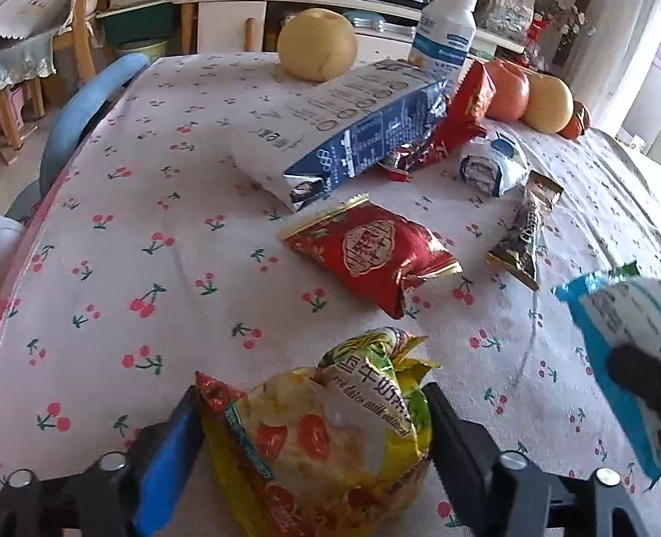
I'd like the distance from the camera to the red snack wrapper near (377, 252). Report lengths in cm. Just the number.
Answer: 14.4
How much distance separates the camera from the tablecloth near (100, 281) (cm)? Just the number.
Answer: 14.0
distance from camera to the yellow oatmeal packet near (336, 459) (cm)? Just the number.
Answer: 8.2
I need to know if the spot at (164, 65) is closer than 10 centimeters to the camera.
Answer: No.
